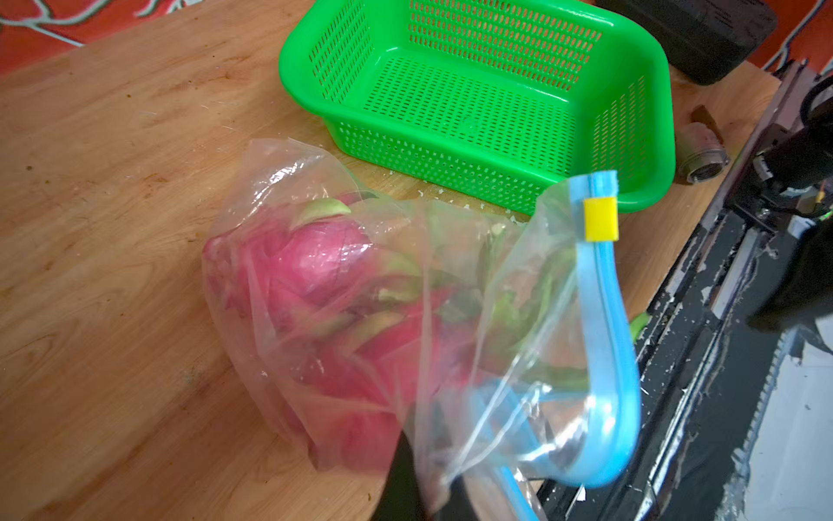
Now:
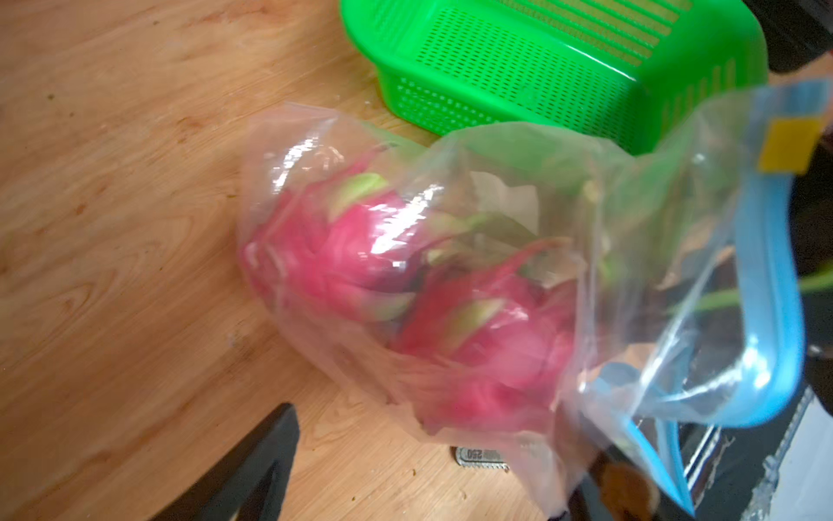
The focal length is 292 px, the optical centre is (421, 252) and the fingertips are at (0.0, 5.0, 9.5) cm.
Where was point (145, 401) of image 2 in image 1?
[98, 446]
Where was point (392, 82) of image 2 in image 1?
[335, 126]
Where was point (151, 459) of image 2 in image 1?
[101, 506]
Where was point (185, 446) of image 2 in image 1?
[136, 490]
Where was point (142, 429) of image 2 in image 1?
[94, 475]
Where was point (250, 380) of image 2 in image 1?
[204, 416]
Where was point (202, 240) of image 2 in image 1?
[163, 283]
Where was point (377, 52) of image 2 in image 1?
[316, 104]
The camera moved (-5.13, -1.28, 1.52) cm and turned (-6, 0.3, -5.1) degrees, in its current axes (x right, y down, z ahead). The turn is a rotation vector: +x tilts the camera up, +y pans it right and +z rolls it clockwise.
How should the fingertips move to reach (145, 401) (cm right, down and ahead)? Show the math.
Match in image 1: (98, 446)
Lens distortion: small
With the camera's turn undone = (98, 446) rotated by (6, -0.3, 5.1) degrees = (99, 378)
Shift in x = 99 - 145 = -46 px
Pixels from centre = 99 - 421 = -322 px
Depth = (focal length · move right - pixels from centre · move ahead) / shift = (292 · (-5.13) - (-322) · 1.52) / (-46) = (-1497.96 - (-489.44)) / (-46) = -1008.52 / (-46) = 21.9 cm
Right of the camera ≈ -20.8 cm
Down from the camera ≈ 10.6 cm
From the fingertips = (right, down, depth) - fingertips = (-20.8, 10.6, 21.9) - (0.0, 5.0, 9.5) = (-20.8, 5.6, 12.4) cm
If I closed now, would that point be between the fingertips? no
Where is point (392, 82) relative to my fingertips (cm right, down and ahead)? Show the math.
Match in image 1: (335, 126)
Lens distortion: small
With the camera's turn undone = (335, 126) rotated by (6, -0.3, 5.1) degrees = (342, 80)
Shift in x = 342 - 392 = -50 px
Pixels from centre = 342 - 421 = -79 px
Depth = (focal length · move right - pixels from centre · move ahead) / shift = (292 · (-5.13) - (-79) · 1.52) / (-50) = (-1497.96 - (-120.08)) / (-50) = -1377.88 / (-50) = 27.6 cm
Right of the camera ≈ -2.7 cm
Down from the camera ≈ -15.0 cm
From the fingertips = (right, down, depth) - fingertips = (-2.7, -15.0, 27.6) - (0.0, 5.0, 9.5) = (-2.7, -20.0, 18.1) cm
If I closed now, would that point be between the fingertips? no
